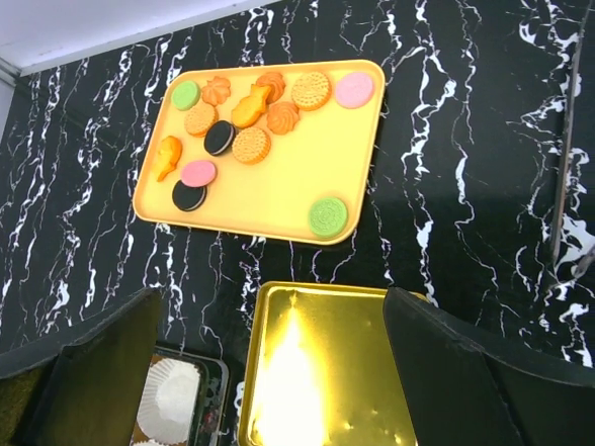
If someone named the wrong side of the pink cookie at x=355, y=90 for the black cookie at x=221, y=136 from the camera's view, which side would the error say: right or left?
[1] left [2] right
2
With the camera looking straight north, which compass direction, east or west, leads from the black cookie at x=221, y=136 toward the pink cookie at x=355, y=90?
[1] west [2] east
2
